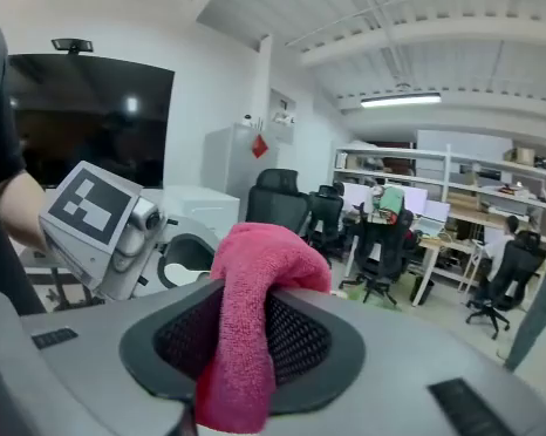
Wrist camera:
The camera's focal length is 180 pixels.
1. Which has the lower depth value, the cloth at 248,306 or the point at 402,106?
The cloth at 248,306.
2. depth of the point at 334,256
Roughly 2.59 m.
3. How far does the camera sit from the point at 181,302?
Roughly 0.07 m.
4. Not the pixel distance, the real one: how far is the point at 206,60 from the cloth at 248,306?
Roughly 1.99 m.
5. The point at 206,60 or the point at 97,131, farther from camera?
The point at 206,60.
